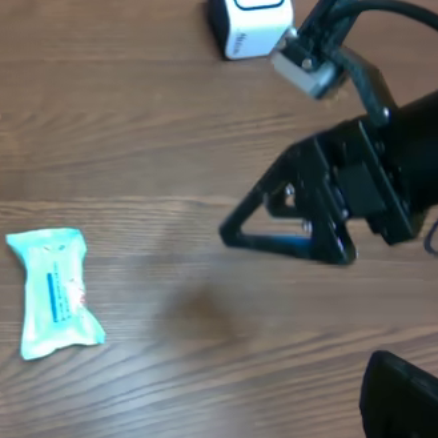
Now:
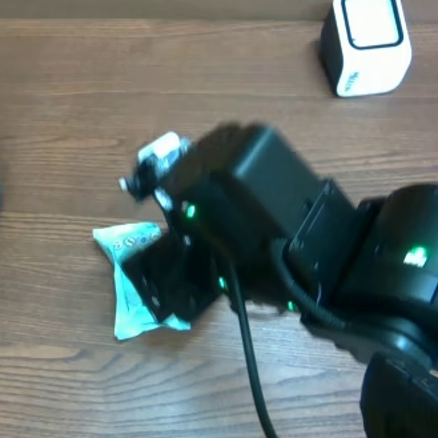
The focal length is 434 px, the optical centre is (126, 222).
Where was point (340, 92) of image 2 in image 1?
[228, 55]
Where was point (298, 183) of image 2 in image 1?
moved
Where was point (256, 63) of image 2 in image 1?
[145, 26]
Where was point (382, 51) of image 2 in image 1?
[266, 11]
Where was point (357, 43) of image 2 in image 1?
[242, 3]
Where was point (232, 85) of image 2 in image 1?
[122, 51]
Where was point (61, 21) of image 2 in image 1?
out of view
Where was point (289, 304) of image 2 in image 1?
moved
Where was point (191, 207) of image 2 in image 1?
moved
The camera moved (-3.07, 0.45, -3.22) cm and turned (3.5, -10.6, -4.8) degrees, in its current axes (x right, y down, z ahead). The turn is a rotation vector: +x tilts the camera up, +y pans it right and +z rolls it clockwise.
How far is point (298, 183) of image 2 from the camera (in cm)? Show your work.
Match in image 1: it moved, so can't triangulate
Depth by eye ~ 21.5 cm
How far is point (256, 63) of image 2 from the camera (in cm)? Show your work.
Match in image 1: (145, 26)
Lens distortion: small
Without the rotation = (145, 26) rotated by (-3.5, 10.6, 4.8) degrees = (241, 58)
Shift in x = 241 - 256 = -15 px
Pixels from centre = 241 - 126 = 115 px
Depth = (focal length * move right - pixels from centre * move ahead) / shift = (434 * (-3.07) - 115 * (-3.22)) / (-15) = (-1332.38 - (-370.3)) / (-15) = -962.08 / (-15) = 64.1 cm
